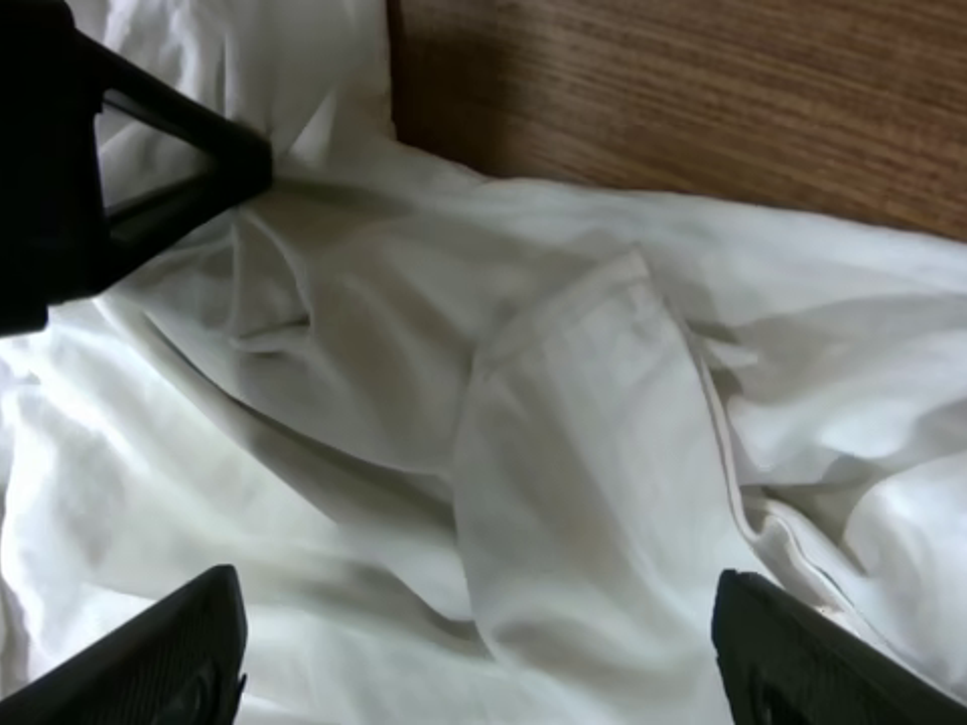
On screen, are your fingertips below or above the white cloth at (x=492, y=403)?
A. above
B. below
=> B
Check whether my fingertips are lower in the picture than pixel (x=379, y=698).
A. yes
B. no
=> B
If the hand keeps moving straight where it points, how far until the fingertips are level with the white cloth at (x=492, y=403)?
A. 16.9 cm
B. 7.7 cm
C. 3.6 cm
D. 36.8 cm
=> B
